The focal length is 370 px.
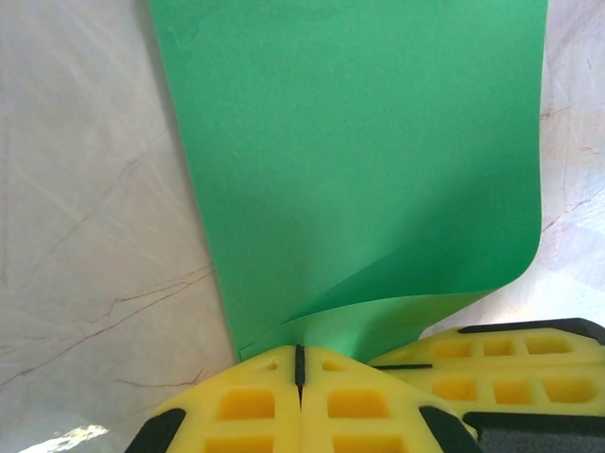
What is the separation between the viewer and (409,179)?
0.092 m

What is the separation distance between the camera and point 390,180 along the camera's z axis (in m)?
0.089

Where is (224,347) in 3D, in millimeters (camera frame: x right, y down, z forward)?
(-16, 26, 81)

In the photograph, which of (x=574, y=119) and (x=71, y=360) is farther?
(x=574, y=119)

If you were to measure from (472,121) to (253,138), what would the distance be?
6.2 cm

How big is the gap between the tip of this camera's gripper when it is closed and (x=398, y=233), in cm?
4.3

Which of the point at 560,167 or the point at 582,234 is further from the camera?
the point at 582,234

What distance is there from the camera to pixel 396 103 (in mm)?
81

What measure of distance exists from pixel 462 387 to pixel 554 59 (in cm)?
9.8

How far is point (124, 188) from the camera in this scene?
0.188 ft

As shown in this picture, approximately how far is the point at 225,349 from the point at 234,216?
0.031 metres

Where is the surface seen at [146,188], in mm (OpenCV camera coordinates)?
(-24, -6, 59)

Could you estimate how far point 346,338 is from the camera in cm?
10.0

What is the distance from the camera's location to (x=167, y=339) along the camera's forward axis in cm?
7.2

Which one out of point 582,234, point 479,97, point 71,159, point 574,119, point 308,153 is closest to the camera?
point 71,159

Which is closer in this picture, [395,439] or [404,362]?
[395,439]

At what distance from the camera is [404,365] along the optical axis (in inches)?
4.16

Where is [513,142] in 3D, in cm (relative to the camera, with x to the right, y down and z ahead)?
(6.4, -2.5, 10.9)

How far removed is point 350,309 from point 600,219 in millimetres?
167

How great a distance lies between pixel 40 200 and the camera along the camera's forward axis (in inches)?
2.04

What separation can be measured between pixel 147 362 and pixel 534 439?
0.249ft

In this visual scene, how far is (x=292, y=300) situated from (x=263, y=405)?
0.92 inches

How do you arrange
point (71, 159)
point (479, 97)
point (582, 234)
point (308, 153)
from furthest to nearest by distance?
point (582, 234) > point (479, 97) > point (308, 153) > point (71, 159)

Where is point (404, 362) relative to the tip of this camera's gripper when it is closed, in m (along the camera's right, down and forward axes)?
(0.030, 0.004, 0.014)

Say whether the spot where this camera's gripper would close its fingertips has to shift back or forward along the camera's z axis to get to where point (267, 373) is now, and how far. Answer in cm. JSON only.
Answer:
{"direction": "back", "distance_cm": 1.7}

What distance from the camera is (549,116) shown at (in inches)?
4.70

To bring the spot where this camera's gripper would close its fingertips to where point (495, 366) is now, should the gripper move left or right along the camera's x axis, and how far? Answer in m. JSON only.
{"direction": "right", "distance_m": 0.050}
